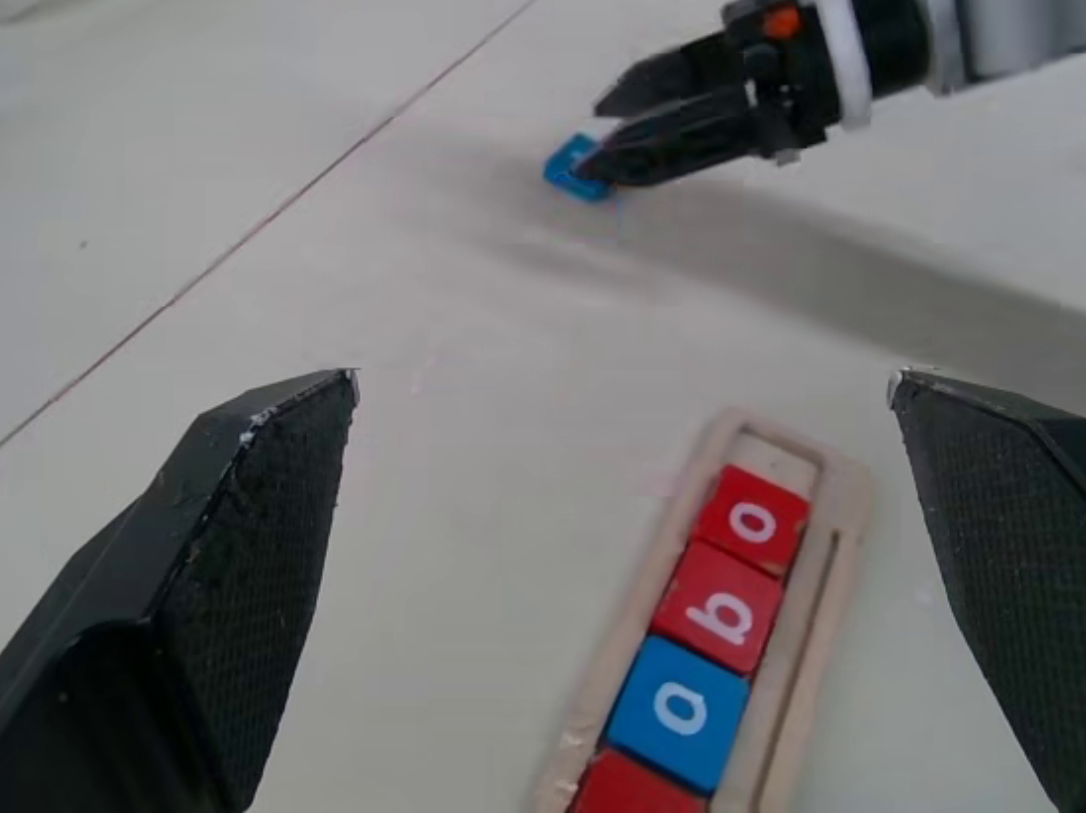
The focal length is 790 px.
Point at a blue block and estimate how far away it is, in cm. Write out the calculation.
Location: (679, 709)
Endpoints: (623, 686), (733, 741)
Size in the image = sqrt((733 - 623)^2 + (741 - 686)^2) = 123 px
True size ≈ 3.2 cm
Depth = focal length * true size / size in the image = 790 * 3.2 / 123 = 20.6 cm
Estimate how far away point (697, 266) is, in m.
0.34
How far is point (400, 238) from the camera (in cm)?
32.4
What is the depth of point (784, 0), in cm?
28.3
